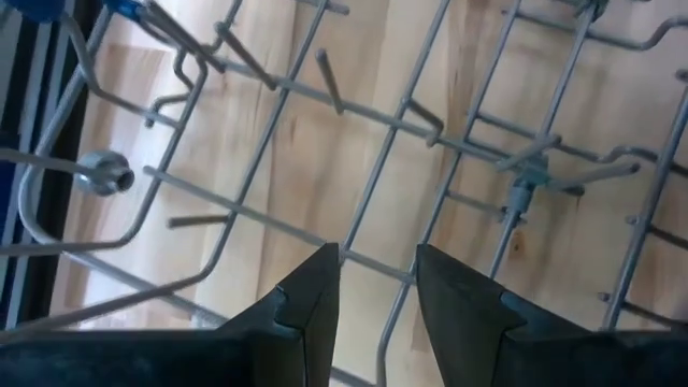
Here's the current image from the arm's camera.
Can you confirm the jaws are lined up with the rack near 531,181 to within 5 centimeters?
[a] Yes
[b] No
[b] No
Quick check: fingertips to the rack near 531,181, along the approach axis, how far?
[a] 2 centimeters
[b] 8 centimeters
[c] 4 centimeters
[b] 8 centimeters
